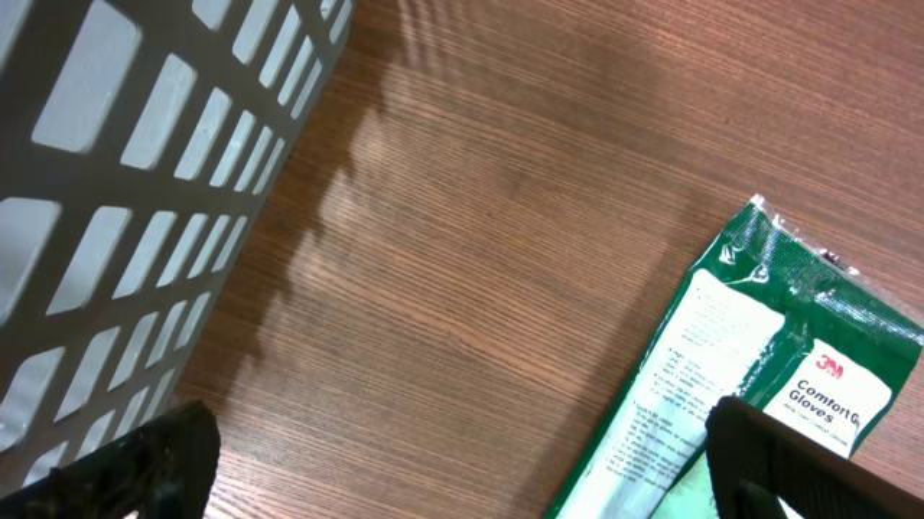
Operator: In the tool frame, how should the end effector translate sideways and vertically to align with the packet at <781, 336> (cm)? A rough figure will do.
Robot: Right by 17 cm; down by 7 cm
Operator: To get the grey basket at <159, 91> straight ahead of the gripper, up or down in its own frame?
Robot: Up
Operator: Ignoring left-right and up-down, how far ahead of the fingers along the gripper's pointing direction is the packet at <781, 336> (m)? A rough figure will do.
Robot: 0.13 m
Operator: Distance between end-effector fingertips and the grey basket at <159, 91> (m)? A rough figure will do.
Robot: 0.10 m
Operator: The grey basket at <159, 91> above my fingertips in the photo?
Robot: Yes
